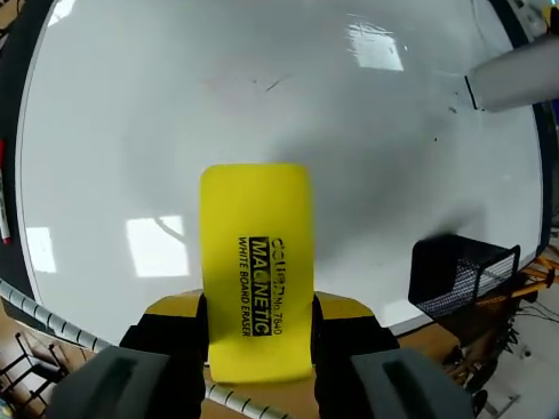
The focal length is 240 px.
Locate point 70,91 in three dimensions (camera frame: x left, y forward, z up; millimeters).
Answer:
(237, 171, 130)

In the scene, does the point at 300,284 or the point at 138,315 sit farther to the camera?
the point at 138,315

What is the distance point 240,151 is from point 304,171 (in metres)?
0.12

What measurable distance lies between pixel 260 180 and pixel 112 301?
0.745ft

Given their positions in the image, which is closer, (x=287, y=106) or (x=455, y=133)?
(x=287, y=106)

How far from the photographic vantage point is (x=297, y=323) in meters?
0.09

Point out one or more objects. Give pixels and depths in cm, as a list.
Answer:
- yellow eraser (256, 266): 9.2 cm
- faint trace (272, 86): 19.7 cm

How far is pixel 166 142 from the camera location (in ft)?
0.63

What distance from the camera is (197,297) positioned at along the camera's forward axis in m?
0.09

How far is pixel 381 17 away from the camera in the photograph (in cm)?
19.9

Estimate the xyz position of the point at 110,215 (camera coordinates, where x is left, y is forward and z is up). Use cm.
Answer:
(16.2, 19.1, -0.9)

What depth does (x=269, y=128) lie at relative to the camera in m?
0.20

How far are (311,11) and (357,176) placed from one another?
183 mm

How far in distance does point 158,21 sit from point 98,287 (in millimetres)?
299

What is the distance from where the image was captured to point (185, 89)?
189 millimetres

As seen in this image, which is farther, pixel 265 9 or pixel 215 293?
pixel 265 9

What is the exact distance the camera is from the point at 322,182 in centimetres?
20.9

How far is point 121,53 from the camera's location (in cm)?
17.6
